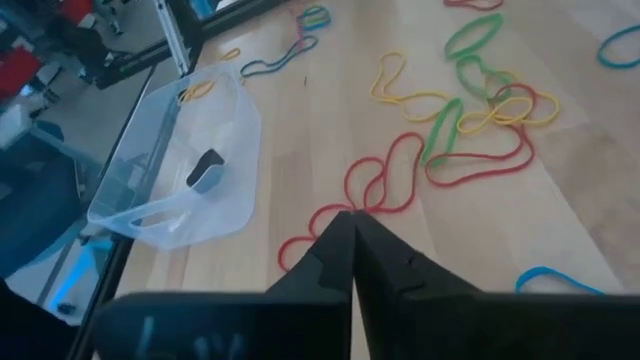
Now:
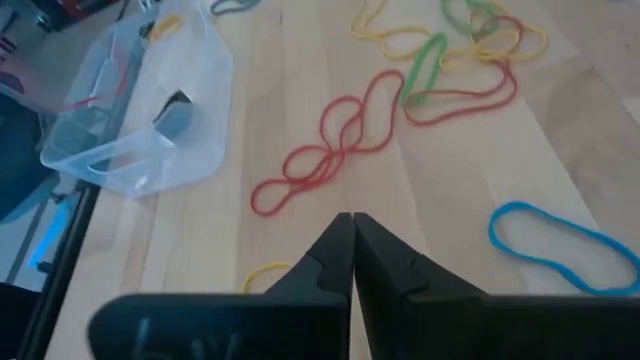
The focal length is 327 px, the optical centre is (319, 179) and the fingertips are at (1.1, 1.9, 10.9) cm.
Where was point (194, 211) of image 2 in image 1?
[223, 265]
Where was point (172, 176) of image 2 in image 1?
[203, 230]
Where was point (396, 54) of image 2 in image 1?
[416, 117]
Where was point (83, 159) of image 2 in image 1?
[127, 216]
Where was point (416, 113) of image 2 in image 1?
[437, 175]
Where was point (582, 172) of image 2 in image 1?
[607, 238]
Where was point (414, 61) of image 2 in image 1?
[433, 124]
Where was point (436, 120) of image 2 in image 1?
[457, 182]
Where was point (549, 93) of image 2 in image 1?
[567, 158]
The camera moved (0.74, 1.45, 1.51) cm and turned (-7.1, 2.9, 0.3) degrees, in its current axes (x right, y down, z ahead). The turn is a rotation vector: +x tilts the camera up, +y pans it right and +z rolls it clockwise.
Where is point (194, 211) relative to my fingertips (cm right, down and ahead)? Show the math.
Match in image 1: (223, 265)
Lens distortion: small
Corrected for the turn = (223, 265) rotated by (7.1, -2.9, -0.3) degrees = (208, 224)
Parallax in x = 208 − 194 = 14 px
Pixels from centre = 208 − 319 = -111 px
Depth = (focal length × move right − pixels from centre × move ahead) / parallax = (327 × 0.74 − (-111) × 1.51) / 14 = (241.98 − (-167.61)) / 14 = 409.59 / 14 = 29.3 cm
Right of the camera = (x − centre x) × depth / focal length = (194 − 319) × 29.3 / 327 = -11.2 cm
Down from the camera = (y − centre y) × depth / focal length = (211 − 179) × 29.3 / 327 = 2.9 cm
Offset = (right, down, depth) − fingertips = (-11.2, 2.9, 29.3) − (1.1, 1.9, 10.9) = (-12.3, 1.0, 18.4) cm
Between the fingers? no
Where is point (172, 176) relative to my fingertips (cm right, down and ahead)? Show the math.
Match in image 1: (203, 230)
Lens distortion: small
Corrected for the turn = (203, 230) rotated by (7.1, -2.9, -0.3) degrees = (186, 190)
Parallax in x = 186 − 172 = 14 px
Pixels from centre = 186 − 319 = -133 px
Depth = (focal length × move right − pixels from centre × move ahead) / parallax = (327 × 0.74 − (-133) × 1.51) / 14 = (241.98 − (-200.83)) / 14 = 442.81 / 14 = 31.6 cm
Right of the camera = (x − centre x) × depth / focal length = (172 − 319) × 31.6 / 327 = -14.2 cm
Down from the camera = (y − centre y) × depth / focal length = (176 − 179) × 31.6 / 327 = -0.3 cm
Offset = (right, down, depth) − fingertips = (-14.2, -0.3, 31.6) − (1.1, 1.9, 10.9) = (-15.3, -2.2, 20.7) cm
Between the fingers? no
